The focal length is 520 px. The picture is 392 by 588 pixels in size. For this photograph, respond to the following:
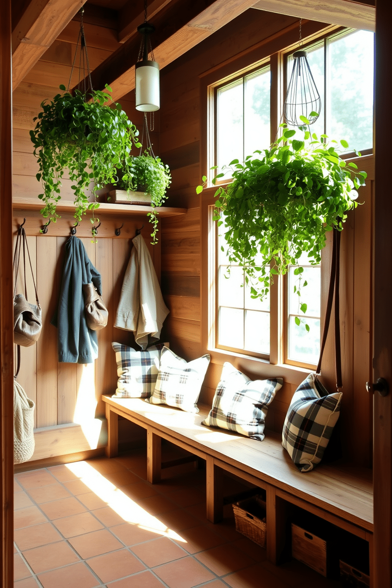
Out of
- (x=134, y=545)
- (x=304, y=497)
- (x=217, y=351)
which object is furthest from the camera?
(x=217, y=351)

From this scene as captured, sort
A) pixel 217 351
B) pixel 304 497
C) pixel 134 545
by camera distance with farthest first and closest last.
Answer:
pixel 217 351, pixel 134 545, pixel 304 497

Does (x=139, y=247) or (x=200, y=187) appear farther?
(x=139, y=247)

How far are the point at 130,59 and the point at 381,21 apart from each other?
1.66m

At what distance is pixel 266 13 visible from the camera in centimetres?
307

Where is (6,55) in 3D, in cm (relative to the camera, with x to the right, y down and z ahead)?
(-48, -61, 133)

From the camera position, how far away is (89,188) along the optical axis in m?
4.04

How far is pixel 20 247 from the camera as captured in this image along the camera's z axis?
3.72 metres

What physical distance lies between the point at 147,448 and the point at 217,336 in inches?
36.3

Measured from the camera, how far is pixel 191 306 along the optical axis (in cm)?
401

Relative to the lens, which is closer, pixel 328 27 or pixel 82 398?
pixel 328 27

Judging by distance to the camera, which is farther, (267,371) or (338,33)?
(267,371)

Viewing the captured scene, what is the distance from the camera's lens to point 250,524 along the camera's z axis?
279 centimetres

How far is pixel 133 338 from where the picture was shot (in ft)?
14.0

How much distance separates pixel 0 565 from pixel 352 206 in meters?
2.09

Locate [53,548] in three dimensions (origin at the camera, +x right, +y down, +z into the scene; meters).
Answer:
(-0.75, 1.34, 2.73)

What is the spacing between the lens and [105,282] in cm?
412

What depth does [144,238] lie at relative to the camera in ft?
14.1

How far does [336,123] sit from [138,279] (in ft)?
6.49

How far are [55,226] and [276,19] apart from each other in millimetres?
2045

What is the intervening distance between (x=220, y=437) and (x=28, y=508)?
1264 millimetres

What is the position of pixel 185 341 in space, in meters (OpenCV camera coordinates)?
(-0.08, 0.38, 4.09)

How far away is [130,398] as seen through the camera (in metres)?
3.99
